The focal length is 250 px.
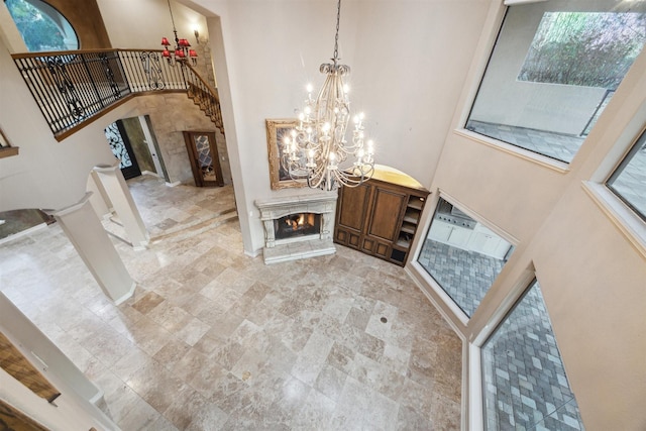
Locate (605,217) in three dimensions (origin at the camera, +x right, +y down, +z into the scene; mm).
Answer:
(2182, 16, 1954)

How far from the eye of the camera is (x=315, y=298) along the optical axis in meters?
5.25

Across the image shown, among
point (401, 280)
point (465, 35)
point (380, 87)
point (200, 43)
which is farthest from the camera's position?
point (200, 43)

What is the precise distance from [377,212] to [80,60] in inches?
267

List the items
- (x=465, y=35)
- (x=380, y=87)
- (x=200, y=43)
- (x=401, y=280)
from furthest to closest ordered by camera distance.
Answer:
(x=200, y=43), (x=401, y=280), (x=380, y=87), (x=465, y=35)

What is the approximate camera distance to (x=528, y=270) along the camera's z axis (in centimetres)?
314

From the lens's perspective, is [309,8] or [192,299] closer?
[309,8]

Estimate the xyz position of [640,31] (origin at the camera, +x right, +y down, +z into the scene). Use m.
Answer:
(2.92, -1.69, 2.32)

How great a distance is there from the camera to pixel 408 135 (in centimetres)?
483

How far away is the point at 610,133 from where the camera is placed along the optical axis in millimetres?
2254

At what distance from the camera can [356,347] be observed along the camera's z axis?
442cm

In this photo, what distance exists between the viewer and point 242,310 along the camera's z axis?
4.94 meters

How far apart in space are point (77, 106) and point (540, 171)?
7035 millimetres

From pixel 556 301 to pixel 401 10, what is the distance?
14.9 feet

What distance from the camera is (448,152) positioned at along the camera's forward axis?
14.5 ft

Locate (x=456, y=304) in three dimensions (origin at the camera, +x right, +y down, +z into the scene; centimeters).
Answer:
(258, 171, 487)

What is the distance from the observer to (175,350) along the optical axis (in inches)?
167

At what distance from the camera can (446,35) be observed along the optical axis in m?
3.90

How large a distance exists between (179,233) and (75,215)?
9.87 feet

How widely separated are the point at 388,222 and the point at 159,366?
5.02m

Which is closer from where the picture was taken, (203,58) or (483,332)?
(483,332)

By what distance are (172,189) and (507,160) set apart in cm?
947

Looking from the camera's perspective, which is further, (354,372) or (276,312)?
(276,312)
